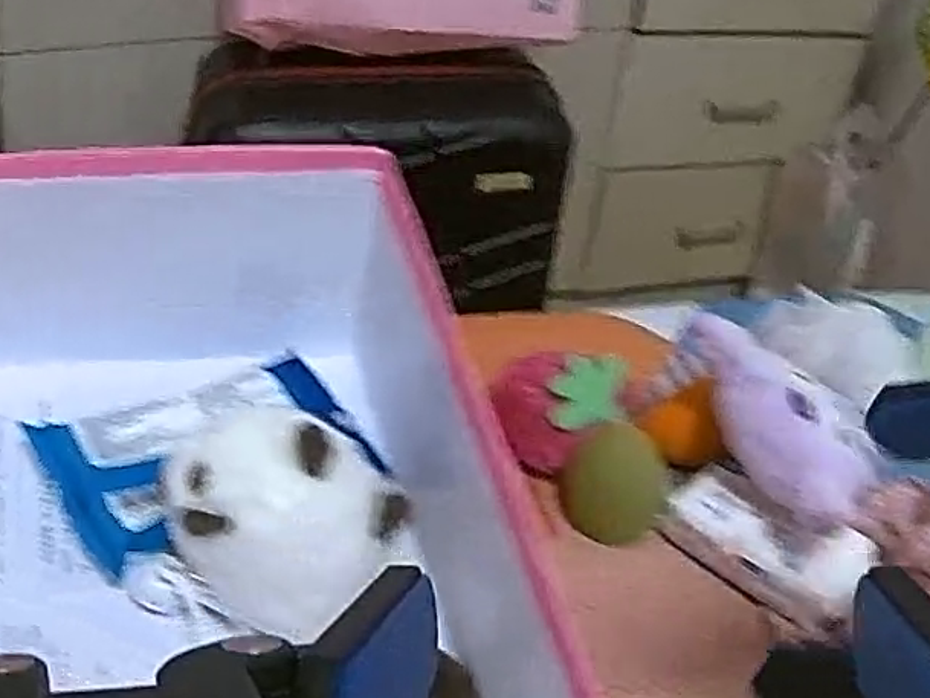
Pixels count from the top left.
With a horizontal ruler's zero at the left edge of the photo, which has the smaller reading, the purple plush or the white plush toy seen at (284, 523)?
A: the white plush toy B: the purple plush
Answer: A
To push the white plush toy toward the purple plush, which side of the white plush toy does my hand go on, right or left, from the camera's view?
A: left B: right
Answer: A
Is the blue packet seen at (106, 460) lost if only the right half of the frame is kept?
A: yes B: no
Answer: A
